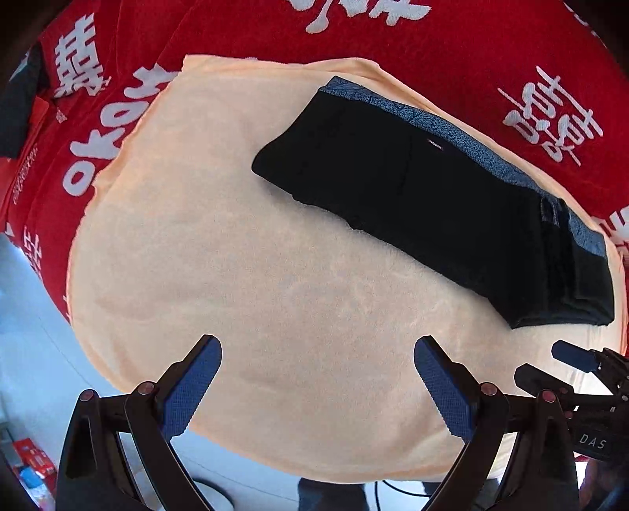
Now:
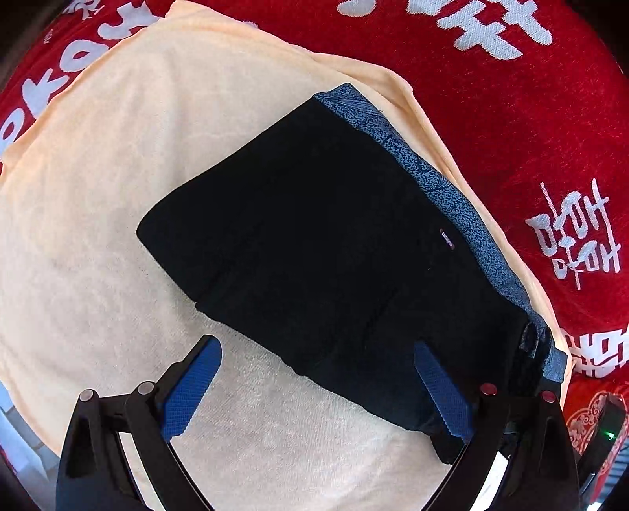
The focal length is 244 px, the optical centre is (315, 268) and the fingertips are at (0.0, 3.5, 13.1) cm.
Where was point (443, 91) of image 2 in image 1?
[397, 56]
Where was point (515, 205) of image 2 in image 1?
[486, 112]
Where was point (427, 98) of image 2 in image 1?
[389, 65]
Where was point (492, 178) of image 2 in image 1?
[455, 97]
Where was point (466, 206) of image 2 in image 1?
[440, 121]
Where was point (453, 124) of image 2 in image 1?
[413, 74]
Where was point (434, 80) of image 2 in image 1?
[388, 52]
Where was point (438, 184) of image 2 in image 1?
[413, 113]
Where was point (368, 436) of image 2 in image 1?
[435, 297]
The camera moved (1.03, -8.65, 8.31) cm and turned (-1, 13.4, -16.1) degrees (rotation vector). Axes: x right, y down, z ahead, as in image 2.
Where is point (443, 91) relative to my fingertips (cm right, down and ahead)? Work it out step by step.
In image 1: (397, 56)
Lens distortion: too large to triangulate
Depth ≈ 15.8 cm
Right of the camera ≈ 11.9 cm
Down from the camera ≈ -16.3 cm
From the fingertips = (right, down, depth) − fingertips = (11.9, -16.3, 15.8) − (0.0, 3.5, 13.1) = (11.9, -19.8, 2.7) cm
If I closed now, would that point be between the fingertips? no
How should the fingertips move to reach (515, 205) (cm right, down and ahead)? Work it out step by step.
In image 1: (486, 112)
Lens distortion: too large to triangulate
Depth ≈ 20.1 cm
Right of the camera ≈ 22.9 cm
Down from the camera ≈ -7.2 cm
From the fingertips = (right, down, depth) − fingertips = (22.9, -7.2, 20.1) − (0.0, 3.5, 13.1) = (22.9, -10.7, 7.0) cm
If I closed now, would that point be between the fingertips? no
